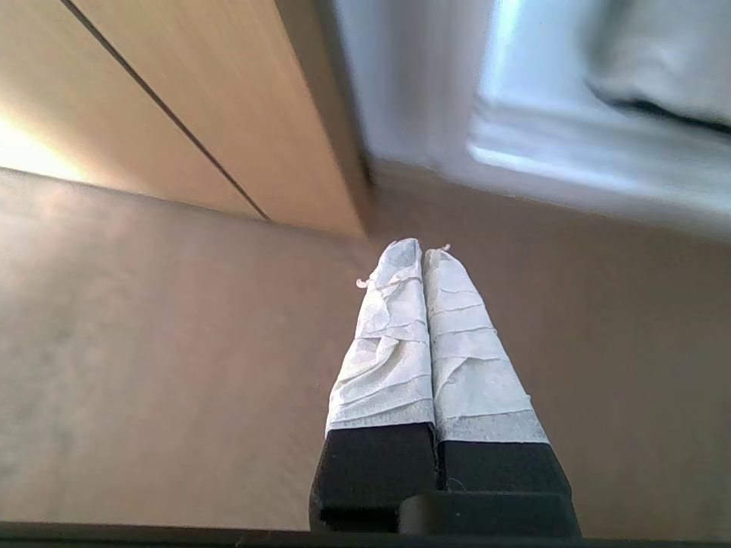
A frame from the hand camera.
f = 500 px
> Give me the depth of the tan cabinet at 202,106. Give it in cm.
44.8 cm
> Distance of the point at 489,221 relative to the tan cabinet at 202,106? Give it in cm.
44.9 cm
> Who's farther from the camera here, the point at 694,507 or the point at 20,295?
the point at 20,295
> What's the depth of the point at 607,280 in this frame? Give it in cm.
70.3 cm
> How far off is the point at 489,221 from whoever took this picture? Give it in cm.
74.1 cm
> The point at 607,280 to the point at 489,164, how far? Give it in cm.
23.7 cm
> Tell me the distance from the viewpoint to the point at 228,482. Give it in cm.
68.2 cm
